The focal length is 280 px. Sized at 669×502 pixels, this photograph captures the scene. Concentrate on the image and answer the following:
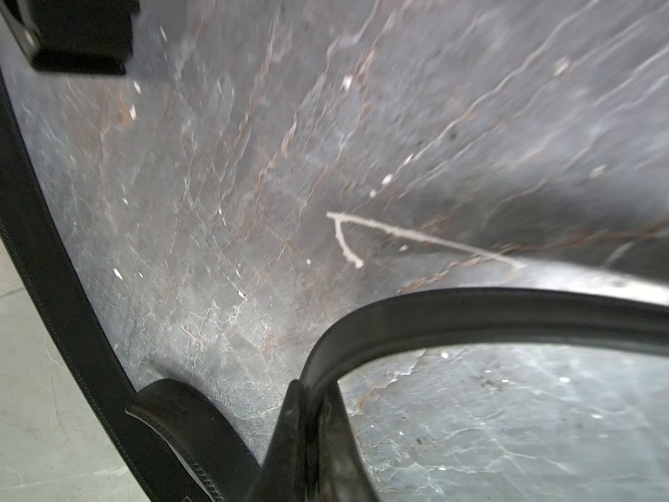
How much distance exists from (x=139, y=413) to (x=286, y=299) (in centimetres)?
16.4

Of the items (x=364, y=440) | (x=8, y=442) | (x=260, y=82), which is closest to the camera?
(x=260, y=82)

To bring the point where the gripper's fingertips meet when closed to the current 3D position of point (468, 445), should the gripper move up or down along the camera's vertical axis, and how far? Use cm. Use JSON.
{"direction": "down", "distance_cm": 3.0}

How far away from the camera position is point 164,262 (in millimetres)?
178

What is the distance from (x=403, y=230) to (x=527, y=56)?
5.6cm

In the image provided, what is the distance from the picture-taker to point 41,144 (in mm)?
197

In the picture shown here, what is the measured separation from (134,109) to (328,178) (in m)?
0.119

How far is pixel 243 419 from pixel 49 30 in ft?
0.746

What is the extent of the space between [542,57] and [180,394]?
27.0 centimetres

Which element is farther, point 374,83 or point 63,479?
point 63,479

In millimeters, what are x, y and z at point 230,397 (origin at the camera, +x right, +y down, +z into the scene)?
(-76, 99, 201)

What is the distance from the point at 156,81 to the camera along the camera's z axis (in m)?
0.130

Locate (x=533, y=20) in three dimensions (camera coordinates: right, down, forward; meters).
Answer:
(0.050, -0.055, 0.074)

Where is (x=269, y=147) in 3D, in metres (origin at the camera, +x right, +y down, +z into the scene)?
(-0.028, -0.041, 0.117)

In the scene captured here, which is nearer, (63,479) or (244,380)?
(244,380)

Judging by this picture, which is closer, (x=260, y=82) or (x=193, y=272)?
(x=260, y=82)

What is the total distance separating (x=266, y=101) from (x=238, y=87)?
0.015 meters

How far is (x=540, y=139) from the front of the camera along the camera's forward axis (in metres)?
0.082

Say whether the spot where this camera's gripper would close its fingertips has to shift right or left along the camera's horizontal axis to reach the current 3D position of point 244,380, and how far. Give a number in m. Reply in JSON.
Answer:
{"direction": "left", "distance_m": 0.053}

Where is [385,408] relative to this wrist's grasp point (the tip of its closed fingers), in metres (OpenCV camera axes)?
(0.031, 0.023, 0.044)

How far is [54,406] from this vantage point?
0.315 metres

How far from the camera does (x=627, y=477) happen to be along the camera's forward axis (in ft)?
0.345

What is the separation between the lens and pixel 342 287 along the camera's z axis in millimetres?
126

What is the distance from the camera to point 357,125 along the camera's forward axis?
10.0 centimetres

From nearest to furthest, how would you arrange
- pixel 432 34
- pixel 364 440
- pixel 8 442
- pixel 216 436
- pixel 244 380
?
pixel 432 34 → pixel 364 440 → pixel 244 380 → pixel 216 436 → pixel 8 442

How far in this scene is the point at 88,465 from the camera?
32.4cm

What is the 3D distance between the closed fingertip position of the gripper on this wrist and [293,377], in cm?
7.1
